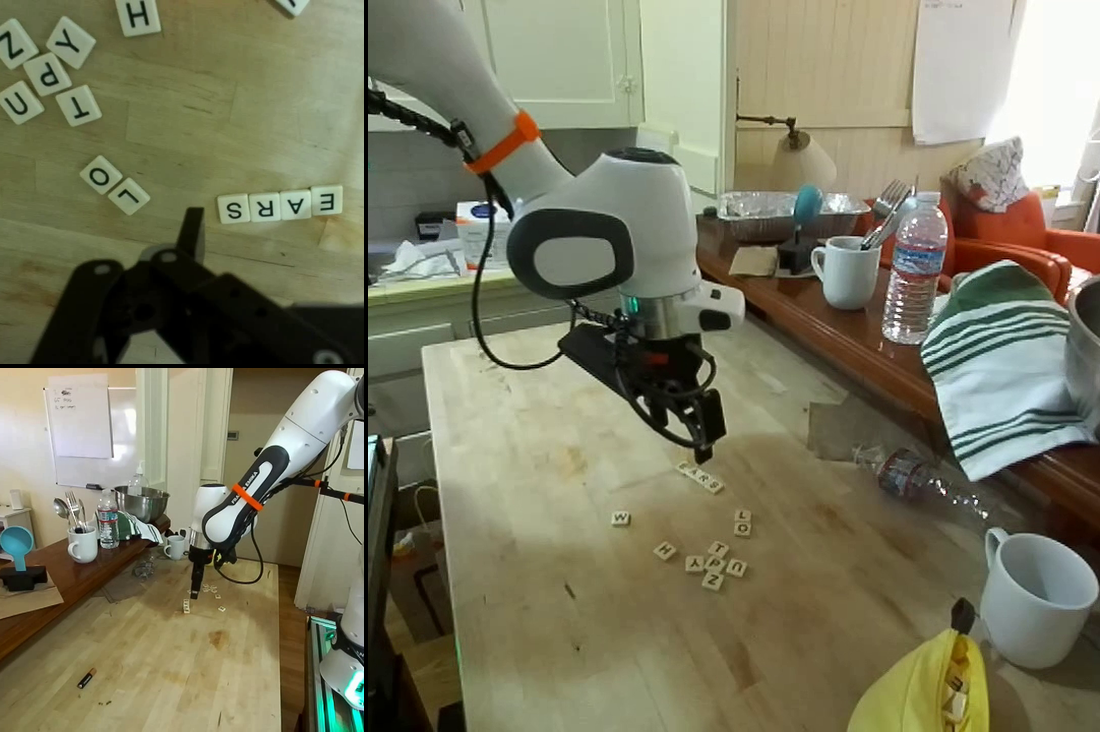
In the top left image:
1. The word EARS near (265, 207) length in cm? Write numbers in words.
eight centimetres
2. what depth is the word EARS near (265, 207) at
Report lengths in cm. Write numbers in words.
twenty-three centimetres
